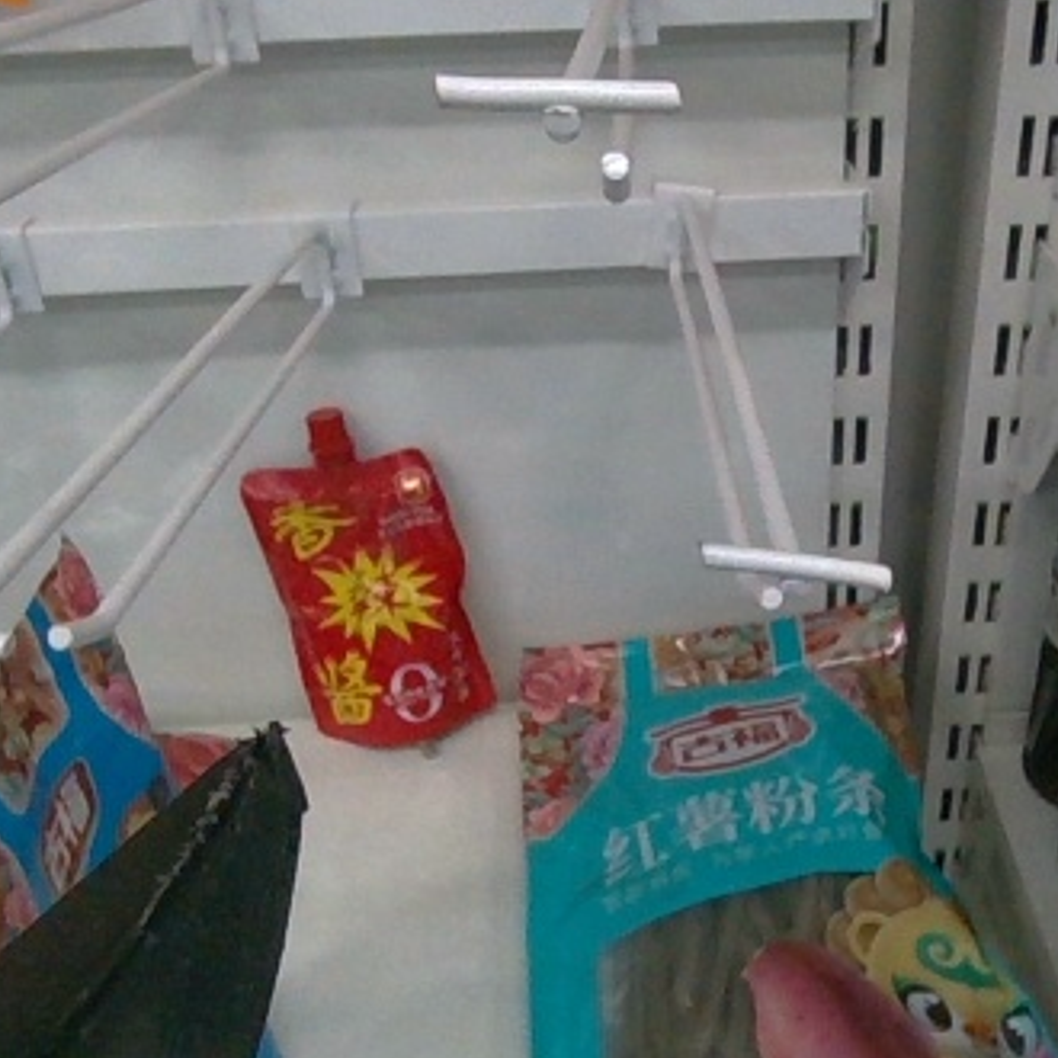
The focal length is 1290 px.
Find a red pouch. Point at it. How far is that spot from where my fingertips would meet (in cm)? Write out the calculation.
Where the fingertips would meet: pixel (815, 798), depth: about 10.0 cm
Red pouch: pixel (363, 613), depth: about 62.7 cm
Ahead = object depth - fingertip depth = 62.7 - 10.0 = 52.7 cm
Right of the fingertips: about -17.4 cm
Down from the fingertips: about 2.9 cm
Straight-line distance = sqrt(ahead^2 + right^2 + down^2) = sqrt(52.7^2 + (-17.4)^2 + 2.9^2) = 55.6 cm
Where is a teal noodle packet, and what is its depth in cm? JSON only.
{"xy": [774, 985], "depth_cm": 46.6}
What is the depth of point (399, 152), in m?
0.527
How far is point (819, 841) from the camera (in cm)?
52.5
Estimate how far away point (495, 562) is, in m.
0.644
